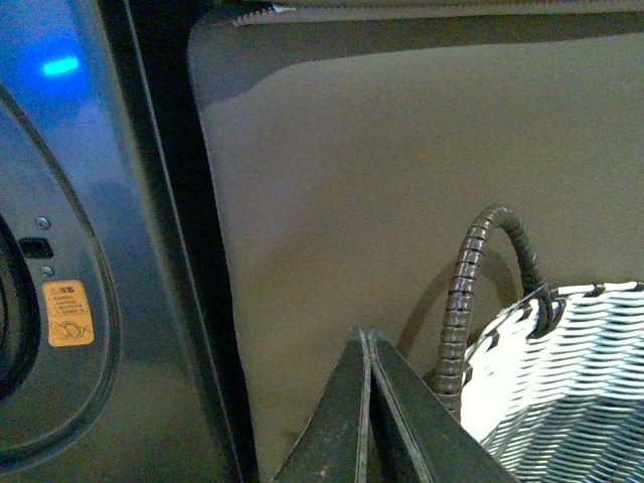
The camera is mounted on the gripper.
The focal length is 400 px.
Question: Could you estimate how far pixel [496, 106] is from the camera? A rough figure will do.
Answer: 23 centimeters

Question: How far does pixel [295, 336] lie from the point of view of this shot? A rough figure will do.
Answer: 32 centimeters

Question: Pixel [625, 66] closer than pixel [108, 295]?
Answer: Yes

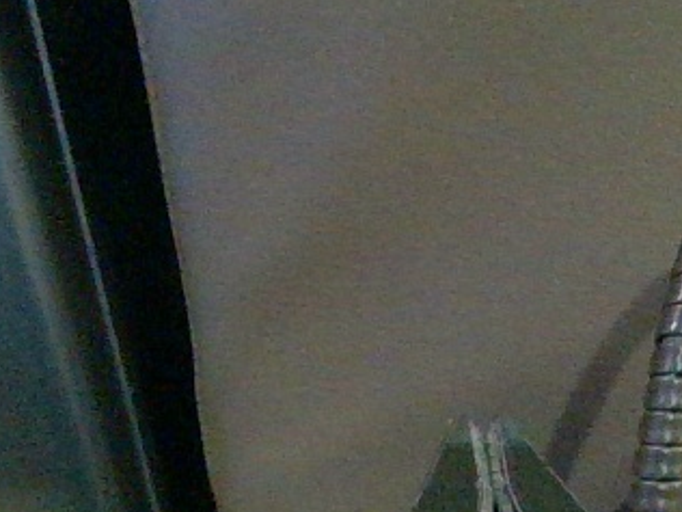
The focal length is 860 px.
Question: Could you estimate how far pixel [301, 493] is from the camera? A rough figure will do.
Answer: 34 centimeters

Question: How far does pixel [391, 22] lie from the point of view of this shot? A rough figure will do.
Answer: 24 centimeters

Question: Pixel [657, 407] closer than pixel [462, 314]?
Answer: Yes

